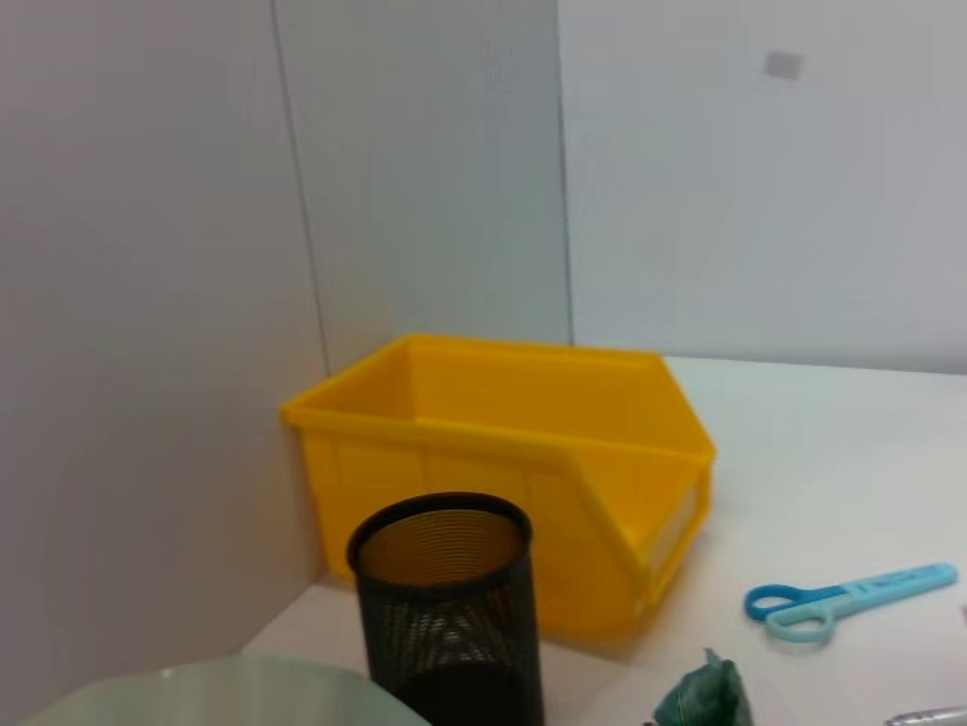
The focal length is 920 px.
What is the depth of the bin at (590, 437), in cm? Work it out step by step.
Physical span ≈ 23.7 cm
Edge pixels: (307, 471), (709, 503)
Apparent span = √((709 − 307)² + (503 − 471)²) = 403 px
Distance = focal length × physical span ÷ apparent span = 920 × 23.7 ÷ 403 = 54.1 cm
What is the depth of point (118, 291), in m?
0.418
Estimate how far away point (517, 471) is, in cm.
46.3
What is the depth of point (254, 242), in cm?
49.5
